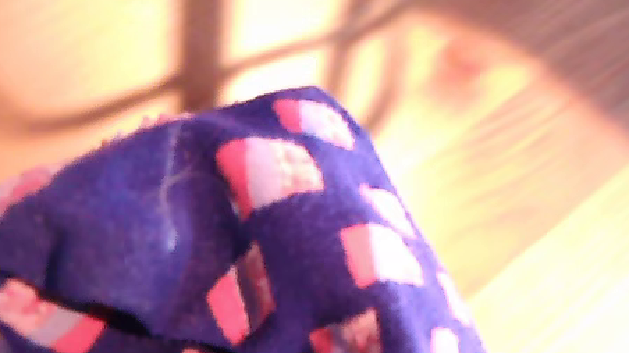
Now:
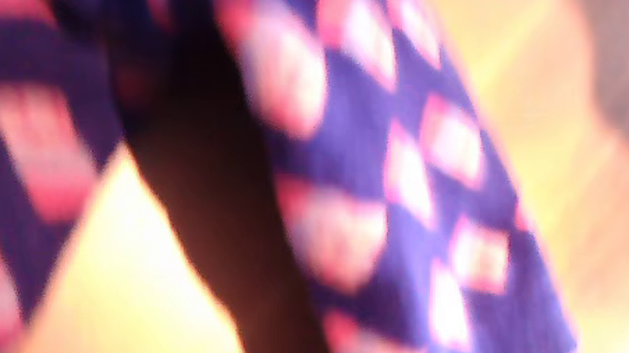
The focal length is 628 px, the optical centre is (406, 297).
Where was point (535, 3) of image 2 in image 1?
out of view
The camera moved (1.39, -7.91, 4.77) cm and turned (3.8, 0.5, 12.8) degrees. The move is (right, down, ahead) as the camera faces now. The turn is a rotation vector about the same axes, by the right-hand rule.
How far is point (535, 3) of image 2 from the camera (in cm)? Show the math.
Same point in image 1: out of view, so can't triangulate
Depth by eye ≈ 18.3 cm
